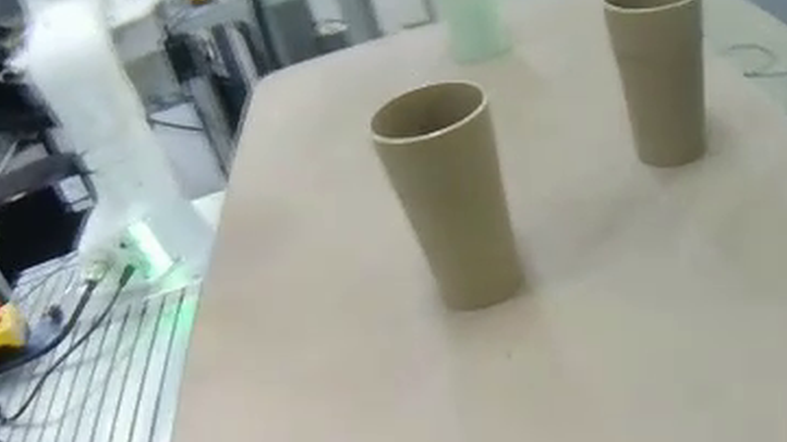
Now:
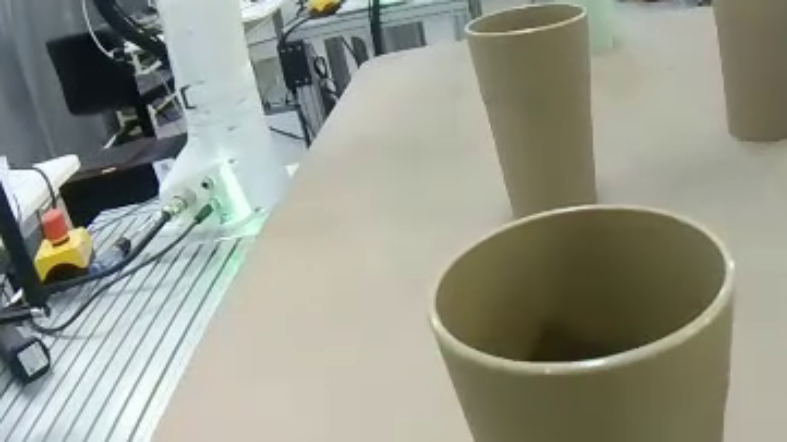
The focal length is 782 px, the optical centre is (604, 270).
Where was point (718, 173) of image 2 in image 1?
[632, 211]
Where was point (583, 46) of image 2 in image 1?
[487, 127]
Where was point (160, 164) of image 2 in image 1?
[66, 184]
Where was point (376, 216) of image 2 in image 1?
[305, 297]
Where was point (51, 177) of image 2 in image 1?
out of view
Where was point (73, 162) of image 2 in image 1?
out of view
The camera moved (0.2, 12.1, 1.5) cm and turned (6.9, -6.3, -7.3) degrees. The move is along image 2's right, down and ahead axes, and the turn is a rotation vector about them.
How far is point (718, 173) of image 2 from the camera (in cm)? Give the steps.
Match in image 1: (632, 211)
Lens distortion: small
With the camera's turn undone = (632, 211) rotated by (-6.9, 6.3, 7.3) degrees = (720, 315)
Parallax in y = 315 − 173 = 142 px
Pixels from centre = 315 − 270 = 45 px
Depth = (focal length × move down − pixels from centre × move ahead) ÷ parallax = (782 × 12.1 − 45 × 1.5) ÷ 142 = (9462.2 − 67.5) ÷ 142 = 9394.7 ÷ 142 = 66.2 cm
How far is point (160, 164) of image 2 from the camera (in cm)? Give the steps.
Match in image 1: (66, 184)
Lens distortion: too large to triangulate
Depth by eye ≈ 215.4 cm
